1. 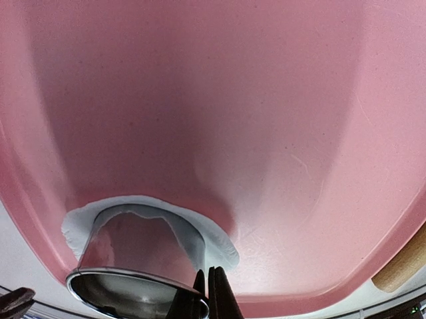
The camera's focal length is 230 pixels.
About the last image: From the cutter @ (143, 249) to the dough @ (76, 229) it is 4.3 centimeters.
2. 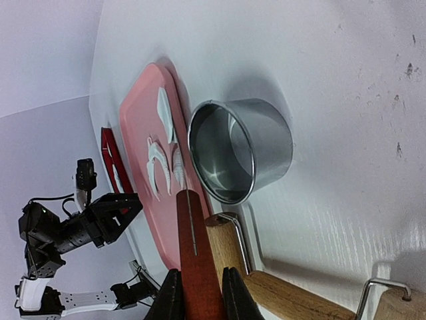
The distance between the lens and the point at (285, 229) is 14.3 centimeters.
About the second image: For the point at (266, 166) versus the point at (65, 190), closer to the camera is the point at (266, 166).
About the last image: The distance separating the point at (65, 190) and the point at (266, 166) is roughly 91.4 centimeters.
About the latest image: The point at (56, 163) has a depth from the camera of 79.3 centimeters.
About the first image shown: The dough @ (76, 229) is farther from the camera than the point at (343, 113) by 2.6 centimeters.
